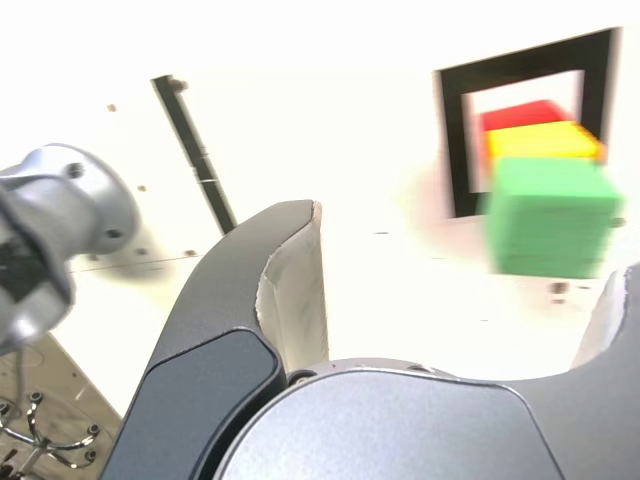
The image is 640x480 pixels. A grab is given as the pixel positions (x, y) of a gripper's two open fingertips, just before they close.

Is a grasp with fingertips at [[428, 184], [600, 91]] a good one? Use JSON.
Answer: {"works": false, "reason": "slips"}

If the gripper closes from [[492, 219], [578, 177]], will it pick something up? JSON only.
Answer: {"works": false, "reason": "too_narrow"}

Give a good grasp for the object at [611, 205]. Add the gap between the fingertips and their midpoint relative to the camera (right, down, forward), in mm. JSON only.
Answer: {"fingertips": [[456, 232], [625, 159]], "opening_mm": 76, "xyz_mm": [102, -19, 182]}

